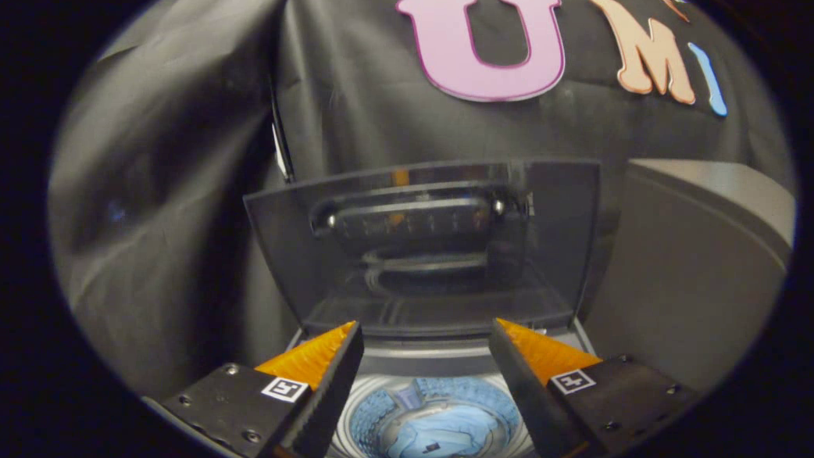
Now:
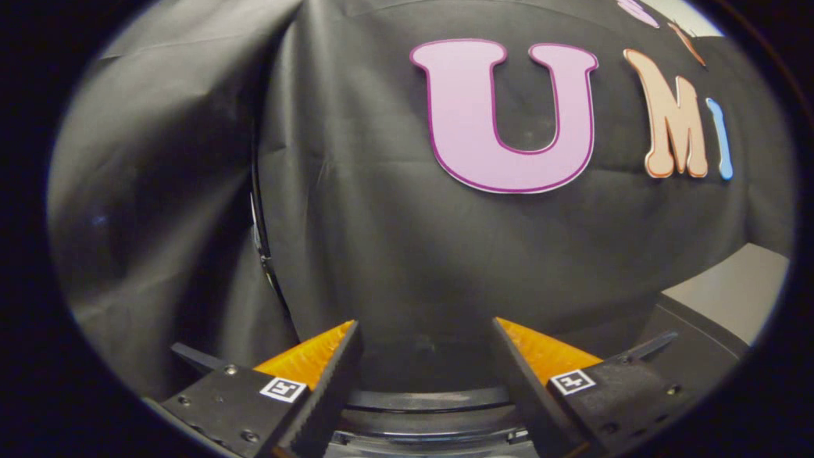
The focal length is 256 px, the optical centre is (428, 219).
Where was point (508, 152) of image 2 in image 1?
[489, 69]
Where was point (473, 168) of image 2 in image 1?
[459, 82]
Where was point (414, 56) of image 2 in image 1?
[399, 6]
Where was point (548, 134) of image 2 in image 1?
[522, 54]
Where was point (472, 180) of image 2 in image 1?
[459, 91]
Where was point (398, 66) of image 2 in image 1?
[386, 15]
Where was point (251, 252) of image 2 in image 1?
[276, 170]
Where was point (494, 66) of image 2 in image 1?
[467, 7]
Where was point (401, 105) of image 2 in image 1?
[393, 43]
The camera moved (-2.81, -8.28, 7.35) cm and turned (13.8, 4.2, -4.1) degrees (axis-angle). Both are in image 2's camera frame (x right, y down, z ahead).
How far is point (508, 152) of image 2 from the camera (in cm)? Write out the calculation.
Match in image 1: (489, 69)
Lens distortion: too large to triangulate
Depth by eye ≈ 36.6 cm
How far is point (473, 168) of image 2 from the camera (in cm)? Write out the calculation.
Match in image 1: (459, 82)
Lens distortion: too large to triangulate
Depth by eye ≈ 37.7 cm
